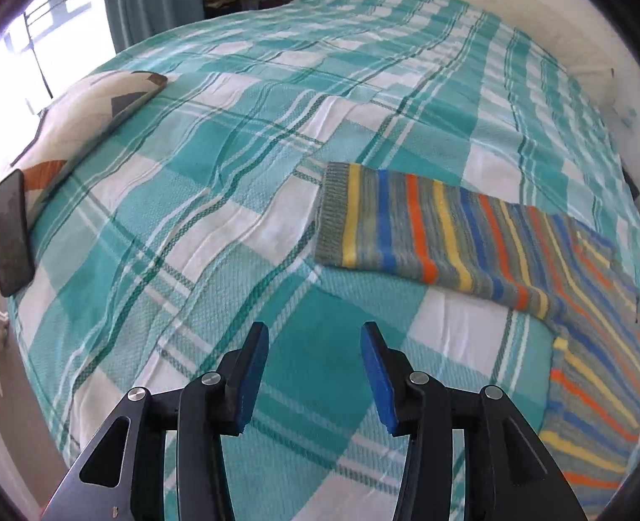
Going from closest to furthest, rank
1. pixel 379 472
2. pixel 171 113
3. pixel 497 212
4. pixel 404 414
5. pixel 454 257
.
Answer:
1. pixel 404 414
2. pixel 379 472
3. pixel 454 257
4. pixel 497 212
5. pixel 171 113

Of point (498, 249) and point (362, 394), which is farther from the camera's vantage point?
point (498, 249)

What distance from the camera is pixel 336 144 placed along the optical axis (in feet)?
0.743

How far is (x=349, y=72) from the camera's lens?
1.044ft

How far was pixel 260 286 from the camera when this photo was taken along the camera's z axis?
0.534 ft

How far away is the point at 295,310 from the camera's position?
6.20 inches

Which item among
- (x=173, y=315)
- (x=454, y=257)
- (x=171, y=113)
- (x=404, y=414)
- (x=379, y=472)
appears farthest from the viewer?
(x=171, y=113)

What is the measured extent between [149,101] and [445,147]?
414mm

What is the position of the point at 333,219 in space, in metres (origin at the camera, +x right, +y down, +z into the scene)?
(0.010, -0.030, 0.187)

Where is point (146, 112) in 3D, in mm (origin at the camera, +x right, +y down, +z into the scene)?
(-246, -213, 263)

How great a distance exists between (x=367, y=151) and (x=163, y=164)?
203 mm

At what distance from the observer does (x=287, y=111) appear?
0.243 metres

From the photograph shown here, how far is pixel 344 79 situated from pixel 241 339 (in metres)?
0.352

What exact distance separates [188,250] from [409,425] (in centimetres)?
17.3

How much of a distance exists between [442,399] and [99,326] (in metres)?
0.218

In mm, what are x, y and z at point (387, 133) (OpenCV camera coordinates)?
(70, -130, 235)

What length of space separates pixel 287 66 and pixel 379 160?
0.255 meters

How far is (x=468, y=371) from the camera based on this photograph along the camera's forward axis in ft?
0.470

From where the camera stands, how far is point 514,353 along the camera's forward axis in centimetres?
14.8

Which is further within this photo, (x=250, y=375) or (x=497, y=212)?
(x=497, y=212)

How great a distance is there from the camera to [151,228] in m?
0.178

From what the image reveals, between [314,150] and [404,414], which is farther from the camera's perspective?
[314,150]

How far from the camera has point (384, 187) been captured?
20.5 centimetres
